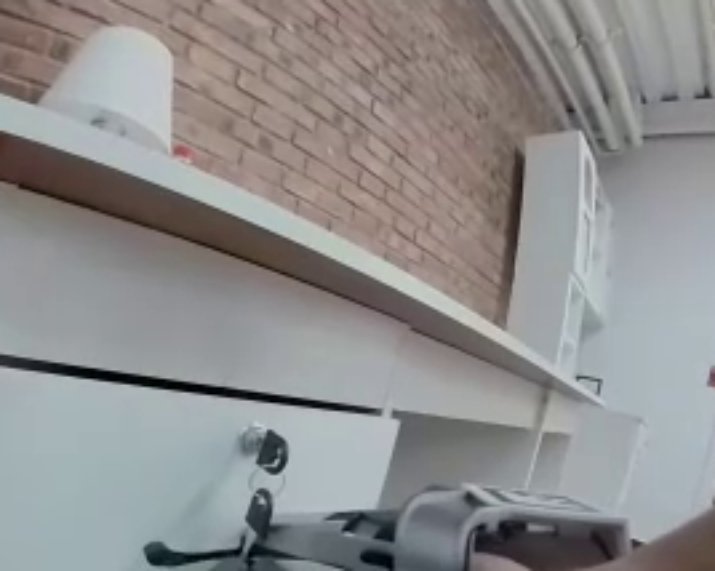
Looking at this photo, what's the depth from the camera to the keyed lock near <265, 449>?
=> 20.1 cm
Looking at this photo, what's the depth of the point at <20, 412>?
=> 13.6 cm
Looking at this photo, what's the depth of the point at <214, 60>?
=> 80.5 cm
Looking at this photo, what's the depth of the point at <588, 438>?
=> 140.5 cm
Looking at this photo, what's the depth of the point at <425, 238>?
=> 139.2 cm
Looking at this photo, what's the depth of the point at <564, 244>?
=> 171.1 cm
